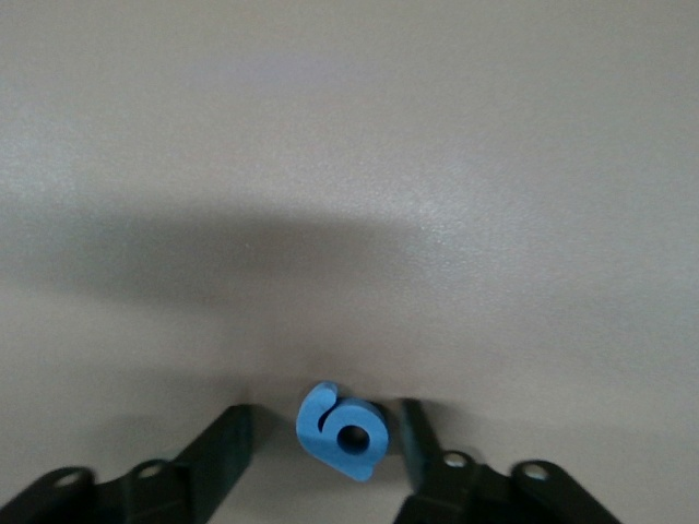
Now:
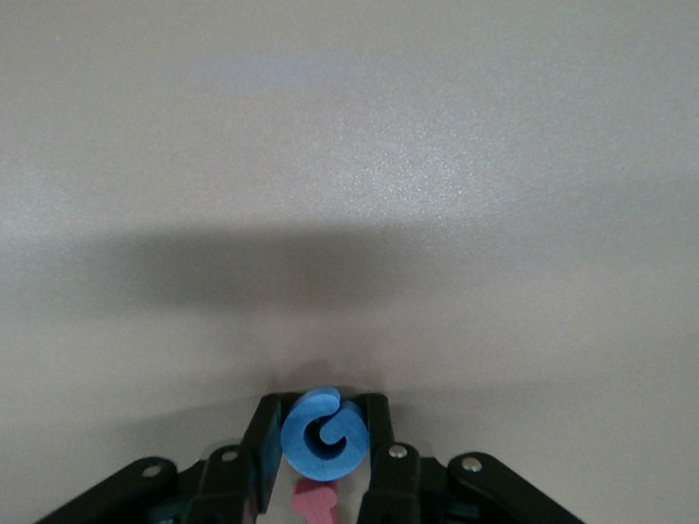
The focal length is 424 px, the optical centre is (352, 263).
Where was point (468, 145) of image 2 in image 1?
[595, 445]
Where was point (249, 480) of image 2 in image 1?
on the gripper
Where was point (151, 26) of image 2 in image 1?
[341, 263]
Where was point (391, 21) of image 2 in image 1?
[561, 319]
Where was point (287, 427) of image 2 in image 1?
moved
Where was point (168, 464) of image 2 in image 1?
on the gripper
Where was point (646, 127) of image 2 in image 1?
out of view
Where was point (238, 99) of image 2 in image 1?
[402, 351]
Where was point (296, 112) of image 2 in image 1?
[451, 377]
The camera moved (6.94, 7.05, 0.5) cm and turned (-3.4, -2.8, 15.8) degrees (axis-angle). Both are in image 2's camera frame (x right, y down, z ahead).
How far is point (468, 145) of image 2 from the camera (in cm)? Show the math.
In image 1: (595, 445)
Lens distortion: small
Corrected for the turn = (595, 445) rotated by (3.4, 2.8, -15.8) degrees = (656, 345)
Shift in y = 345 - 145 = 200 px
Pixels from centre = 345 - 263 = 82 px
Depth = (focal length · move down - pixels from centre · move ahead) / shift = (424 · 7.05 - 82 · 0.5) / 200 = (2989.2 - 41) / 200 = 2948.2 / 200 = 14.7 cm
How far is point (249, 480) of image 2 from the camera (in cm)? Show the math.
In image 1: it moves with the camera, so can't triangulate
Depth by eye ≈ 10.7 cm
